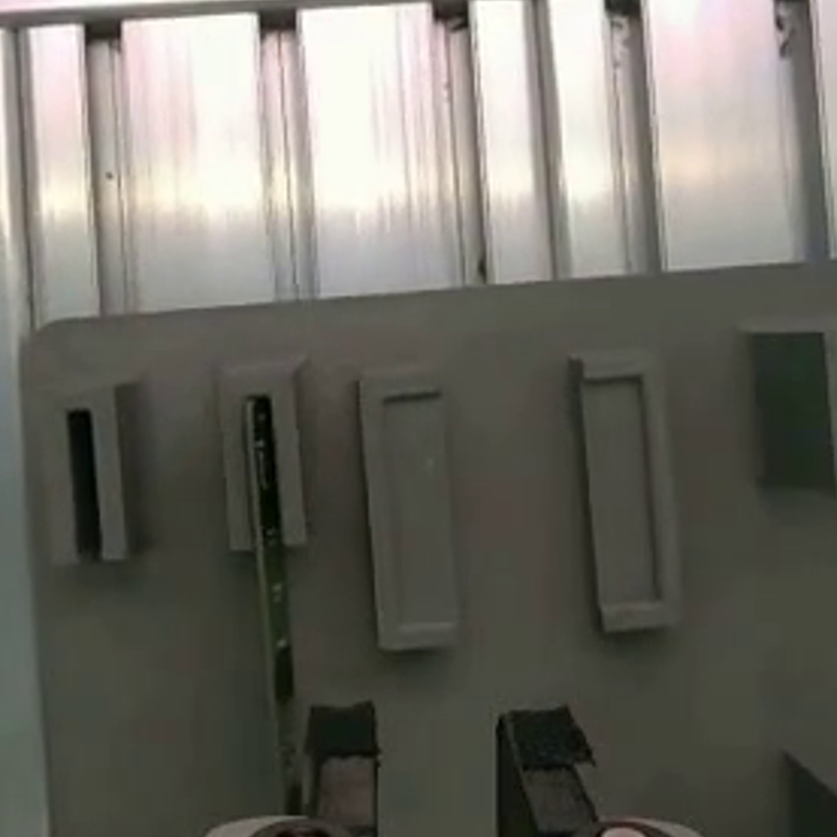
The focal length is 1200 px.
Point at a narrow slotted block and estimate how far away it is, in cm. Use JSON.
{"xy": [620, 388], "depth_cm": 25.7}
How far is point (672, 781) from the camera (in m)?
0.26
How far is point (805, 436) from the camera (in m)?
0.24
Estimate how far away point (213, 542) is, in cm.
26.1
